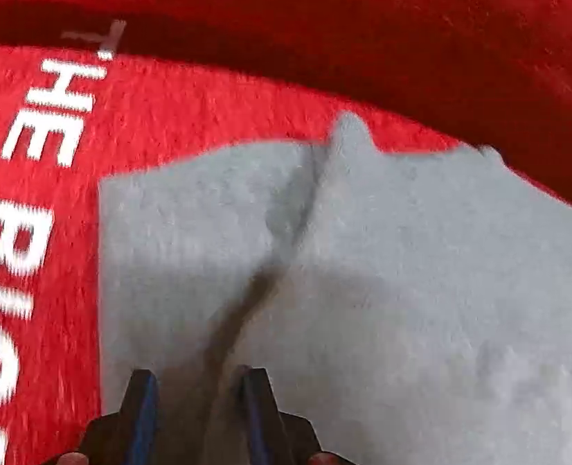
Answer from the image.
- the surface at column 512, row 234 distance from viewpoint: 22.2 cm
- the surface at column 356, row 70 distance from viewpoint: 19.7 cm
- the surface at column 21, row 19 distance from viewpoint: 16.0 cm
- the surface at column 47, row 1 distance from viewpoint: 14.7 cm
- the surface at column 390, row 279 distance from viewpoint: 17.1 cm
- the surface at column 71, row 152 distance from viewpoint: 16.4 cm
